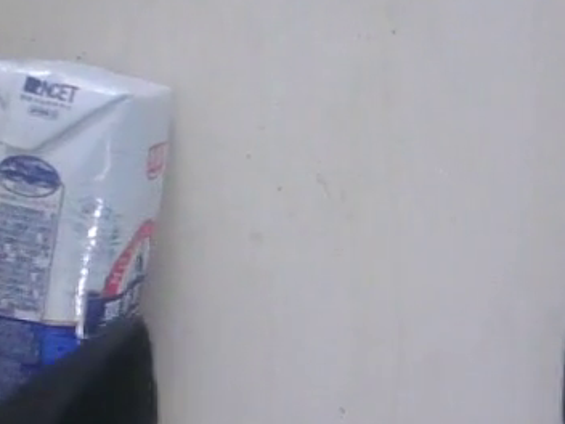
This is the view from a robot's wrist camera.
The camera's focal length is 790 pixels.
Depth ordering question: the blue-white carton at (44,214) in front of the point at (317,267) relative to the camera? Yep.
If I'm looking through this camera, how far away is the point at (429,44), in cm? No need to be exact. I'd estimate 25 cm.
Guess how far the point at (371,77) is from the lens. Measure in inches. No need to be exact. I'd estimate 10 in.
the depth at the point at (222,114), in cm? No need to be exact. 27 cm.
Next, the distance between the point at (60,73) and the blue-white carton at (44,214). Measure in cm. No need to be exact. approx 4 cm
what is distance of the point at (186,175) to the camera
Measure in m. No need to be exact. Estimated at 0.27 m.
